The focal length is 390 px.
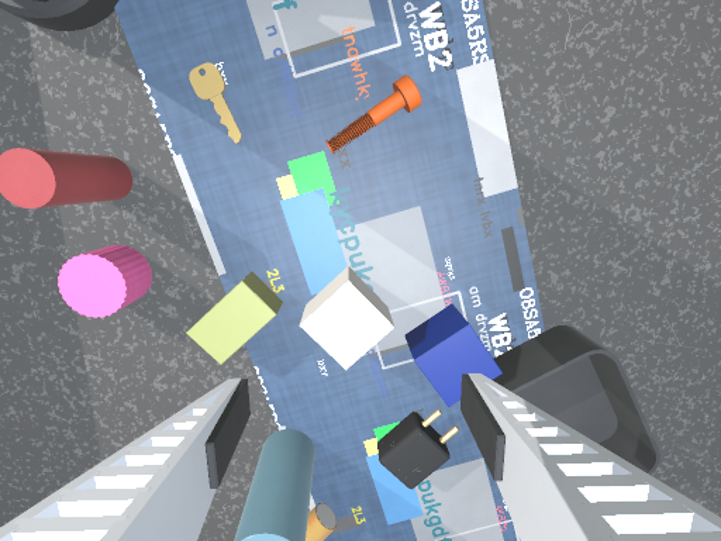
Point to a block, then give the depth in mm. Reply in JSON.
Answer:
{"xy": [347, 319], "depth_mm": 230}

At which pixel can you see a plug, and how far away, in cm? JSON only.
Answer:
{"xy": [414, 448], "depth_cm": 27.1}

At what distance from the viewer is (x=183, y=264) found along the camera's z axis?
0.261 metres

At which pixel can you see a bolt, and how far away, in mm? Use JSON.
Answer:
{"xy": [400, 99], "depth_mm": 227}

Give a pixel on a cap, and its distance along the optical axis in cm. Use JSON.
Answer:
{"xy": [104, 281], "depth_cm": 22.9}

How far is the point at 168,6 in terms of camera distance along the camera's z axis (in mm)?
224

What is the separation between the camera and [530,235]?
26.5cm

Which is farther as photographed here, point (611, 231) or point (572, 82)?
point (611, 231)

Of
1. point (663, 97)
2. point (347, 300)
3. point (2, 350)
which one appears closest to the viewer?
point (347, 300)

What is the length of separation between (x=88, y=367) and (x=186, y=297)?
0.290 feet

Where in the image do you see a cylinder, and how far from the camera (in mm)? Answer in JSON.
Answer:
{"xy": [279, 490], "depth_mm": 233}

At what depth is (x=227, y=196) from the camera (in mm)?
250

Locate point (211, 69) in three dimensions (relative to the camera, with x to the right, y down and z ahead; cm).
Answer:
(-8.7, -11.7, 23.0)

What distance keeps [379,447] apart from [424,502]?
70 millimetres

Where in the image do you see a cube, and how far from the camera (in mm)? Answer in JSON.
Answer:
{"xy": [449, 352], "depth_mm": 237}

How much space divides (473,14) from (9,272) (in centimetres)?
33.5

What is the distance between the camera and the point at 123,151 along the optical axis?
24.3 cm

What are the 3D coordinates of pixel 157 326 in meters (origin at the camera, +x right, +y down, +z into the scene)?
(-0.140, 0.038, 0.270)

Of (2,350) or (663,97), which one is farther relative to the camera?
(2,350)

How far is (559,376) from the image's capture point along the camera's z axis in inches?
11.22

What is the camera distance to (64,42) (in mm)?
228

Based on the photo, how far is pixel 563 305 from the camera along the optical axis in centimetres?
27.8

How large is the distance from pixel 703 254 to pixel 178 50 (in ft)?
1.203
